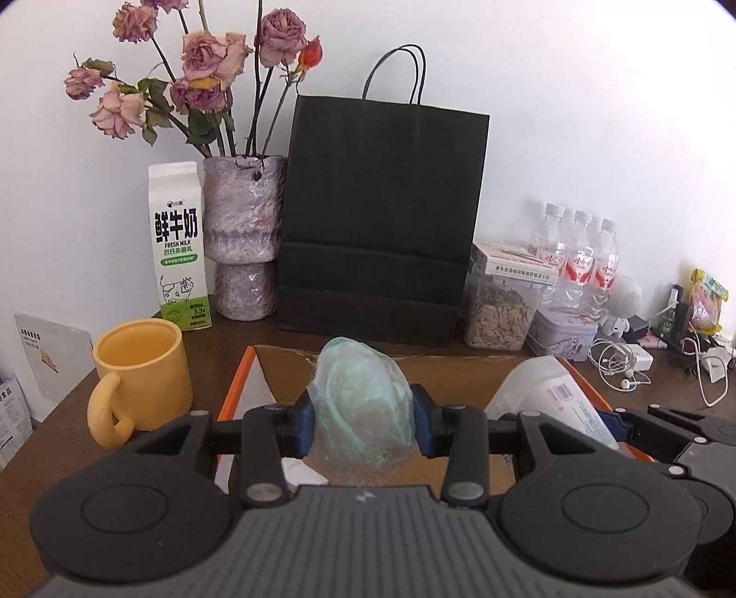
Can you tell me which is farther away, pixel (432, 477) or the black paper bag at (382, 216)? Return JSON.
Answer:
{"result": "black paper bag at (382, 216)"}
Does the camera see the milk carton at (180, 249) at a greater distance than pixel (144, 227)? Return JSON.
Answer:
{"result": false}
Determine whether pixel (417, 202) is positioned at a distance of less than 0.7 m from the camera. Return JSON.
Answer:
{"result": true}
Estimate depth: the yellow mug at (140, 375). (Unit: metres) A rough figure will do. Return JSON.
Answer:
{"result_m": 0.24}
Need the farther of pixel (560, 148) and the open cardboard box at (460, 375) from the camera. Return JSON.
Answer:
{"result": "pixel (560, 148)"}
Camera distance of pixel (89, 392), in metres? A rough figure will do. Return JSON.
Answer:
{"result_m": 0.29}
So how far is the milk carton at (180, 249) from pixel (432, 477), in metres? A rough figure will do. Return JSON.
Answer:
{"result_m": 0.40}
Checking: how far is pixel (281, 18) from my camera right now, in metres? A rough figure will do. Return JSON.
Answer:
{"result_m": 0.27}
